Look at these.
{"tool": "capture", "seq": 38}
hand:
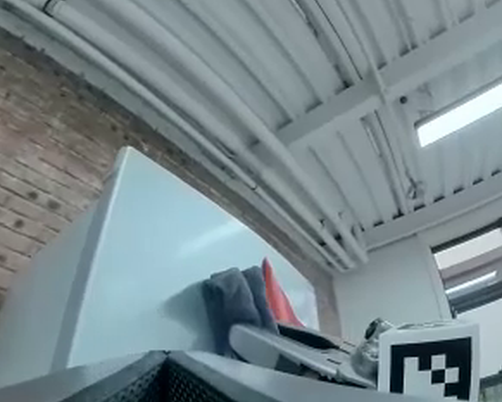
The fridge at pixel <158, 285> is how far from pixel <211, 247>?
The distance is about 10 centimeters.
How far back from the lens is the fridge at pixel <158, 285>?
That's 21 centimeters.
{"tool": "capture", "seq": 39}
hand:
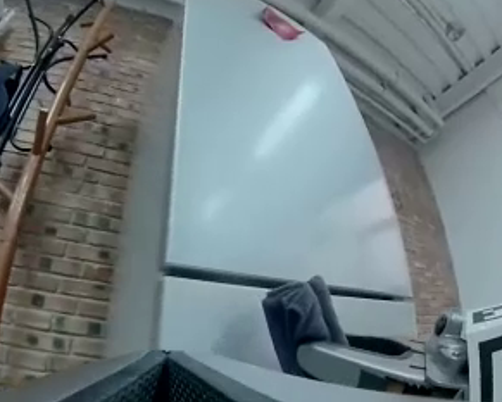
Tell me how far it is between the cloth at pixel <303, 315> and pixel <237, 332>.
I'd say 7 centimeters.
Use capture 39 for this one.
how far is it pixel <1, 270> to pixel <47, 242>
About 43 centimeters, straight-line.
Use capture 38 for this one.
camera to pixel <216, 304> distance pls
That's 23 centimeters.
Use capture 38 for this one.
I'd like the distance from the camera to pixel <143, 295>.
Somewhere near 19 centimeters.
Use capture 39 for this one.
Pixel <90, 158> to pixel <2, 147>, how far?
Around 39 centimeters.
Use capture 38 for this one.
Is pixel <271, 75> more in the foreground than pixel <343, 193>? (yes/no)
Yes.
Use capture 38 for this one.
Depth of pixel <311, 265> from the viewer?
Roughly 265 centimeters.
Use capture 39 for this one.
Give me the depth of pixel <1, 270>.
That's 27 centimeters.
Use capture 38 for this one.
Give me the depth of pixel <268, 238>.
I'd estimate 201 centimeters.
